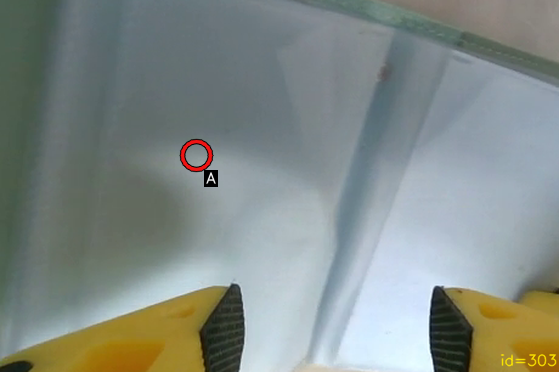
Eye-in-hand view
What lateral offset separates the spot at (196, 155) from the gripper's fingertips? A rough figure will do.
left: 30 millimeters
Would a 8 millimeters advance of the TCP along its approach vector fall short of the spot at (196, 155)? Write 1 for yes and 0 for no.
1
